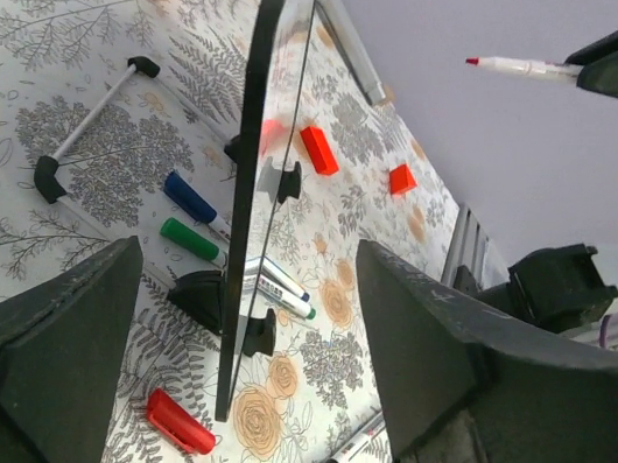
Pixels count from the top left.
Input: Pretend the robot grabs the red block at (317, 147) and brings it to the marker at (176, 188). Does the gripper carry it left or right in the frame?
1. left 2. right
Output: 1
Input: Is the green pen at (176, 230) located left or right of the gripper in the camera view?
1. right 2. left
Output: 2
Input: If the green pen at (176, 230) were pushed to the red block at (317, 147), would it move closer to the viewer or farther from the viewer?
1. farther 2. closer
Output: 1
